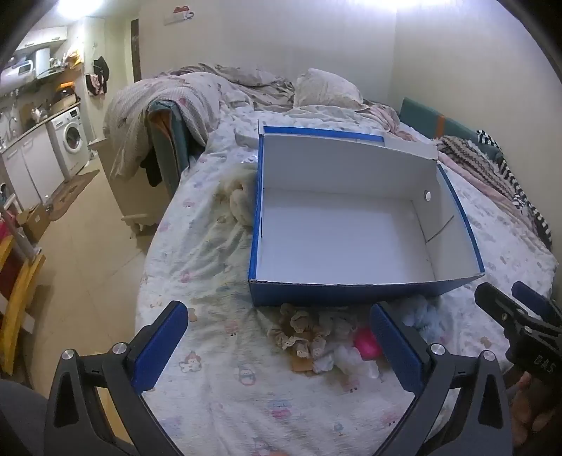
Looking at the bed at (x=210, y=396) and the pillow at (x=325, y=88), what sits nearer the lens is the bed.
The extra depth of the spot at pixel (x=139, y=267) over the open blue box at (x=351, y=293) is 66 centimeters.
The estimated depth of the light blue scrunchie at (x=423, y=316) from the camera is 22 centimeters.
